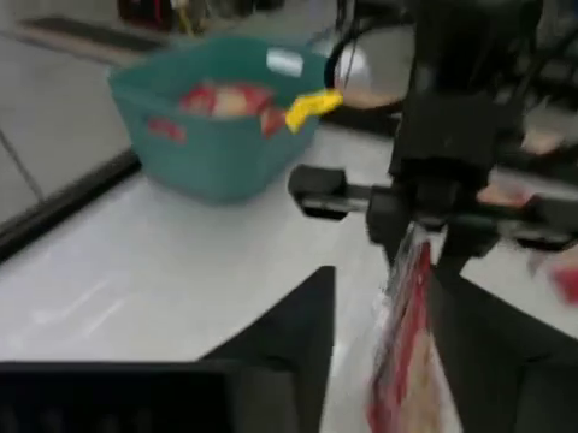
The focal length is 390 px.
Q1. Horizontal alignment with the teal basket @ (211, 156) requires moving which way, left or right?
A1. Left.

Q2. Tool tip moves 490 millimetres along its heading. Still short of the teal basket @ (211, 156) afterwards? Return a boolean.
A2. False

